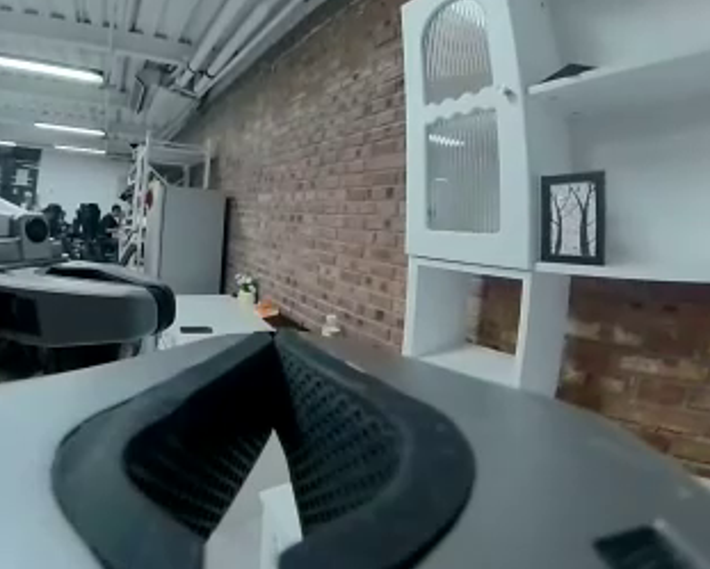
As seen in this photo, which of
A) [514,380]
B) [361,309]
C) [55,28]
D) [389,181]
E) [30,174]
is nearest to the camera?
[514,380]

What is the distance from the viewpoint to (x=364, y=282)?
4.881 feet

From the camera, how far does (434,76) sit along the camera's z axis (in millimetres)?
707

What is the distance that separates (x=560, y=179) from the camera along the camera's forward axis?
1.891 feet

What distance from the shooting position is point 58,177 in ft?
9.601

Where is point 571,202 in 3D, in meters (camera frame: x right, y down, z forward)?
(0.382, -0.118, 0.570)

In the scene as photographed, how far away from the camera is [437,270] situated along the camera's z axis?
87.7cm

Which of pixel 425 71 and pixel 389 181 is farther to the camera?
pixel 389 181

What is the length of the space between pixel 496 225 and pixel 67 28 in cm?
366.8

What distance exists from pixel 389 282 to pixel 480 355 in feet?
1.717

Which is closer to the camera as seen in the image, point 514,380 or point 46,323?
point 46,323

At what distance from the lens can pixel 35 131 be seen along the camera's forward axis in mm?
2629

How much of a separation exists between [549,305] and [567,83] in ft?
1.384

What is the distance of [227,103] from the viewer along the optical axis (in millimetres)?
2753

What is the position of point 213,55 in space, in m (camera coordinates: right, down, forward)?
(-1.091, -1.768, 2.144)

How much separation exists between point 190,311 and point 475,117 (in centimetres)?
184.1

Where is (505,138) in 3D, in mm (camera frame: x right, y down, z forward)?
(295, -254, 606)

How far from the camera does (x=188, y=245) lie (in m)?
2.469

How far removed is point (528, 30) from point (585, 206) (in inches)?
14.98

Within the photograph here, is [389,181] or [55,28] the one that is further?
[55,28]

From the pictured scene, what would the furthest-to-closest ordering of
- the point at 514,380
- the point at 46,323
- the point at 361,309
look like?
the point at 361,309
the point at 514,380
the point at 46,323

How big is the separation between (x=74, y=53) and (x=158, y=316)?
4.160 m

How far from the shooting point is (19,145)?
2569mm
